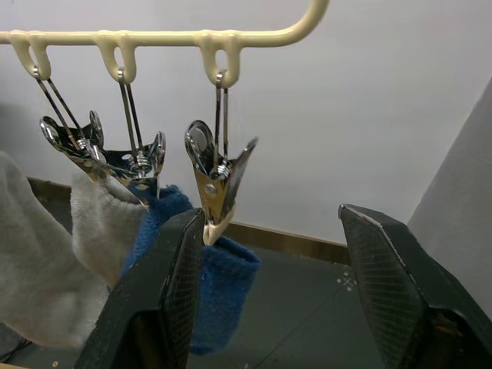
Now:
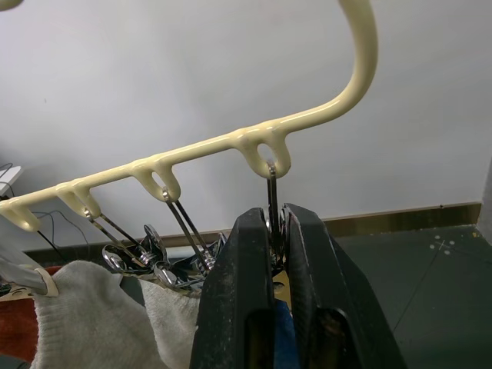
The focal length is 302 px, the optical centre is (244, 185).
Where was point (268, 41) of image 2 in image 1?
hidden
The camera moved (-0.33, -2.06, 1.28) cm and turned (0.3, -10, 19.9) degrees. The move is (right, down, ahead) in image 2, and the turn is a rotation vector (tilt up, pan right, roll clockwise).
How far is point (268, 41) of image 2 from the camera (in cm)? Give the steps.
In image 1: hidden, so can't triangulate
Depth by eye ≈ 70.0 cm
